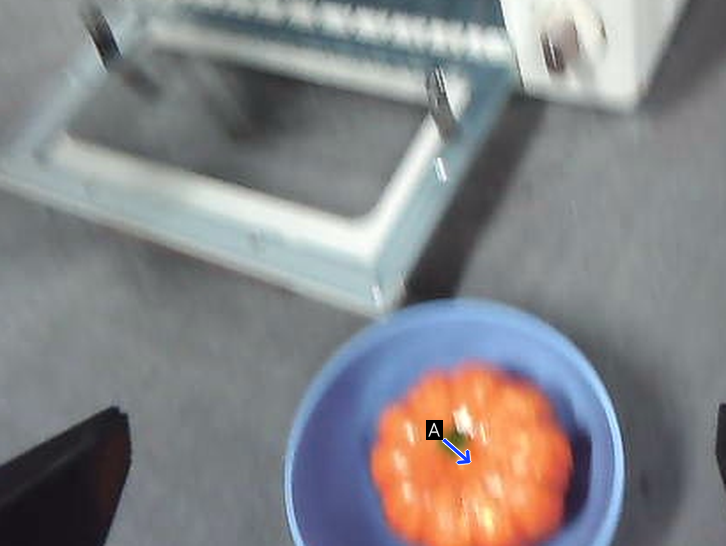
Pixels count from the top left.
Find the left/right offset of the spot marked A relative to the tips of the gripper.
Should be 0.7 inches to the right.
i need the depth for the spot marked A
It's roughly 12.3 inches from the lens.
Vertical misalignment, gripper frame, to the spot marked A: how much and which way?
Estimate: 4.8 inches down.
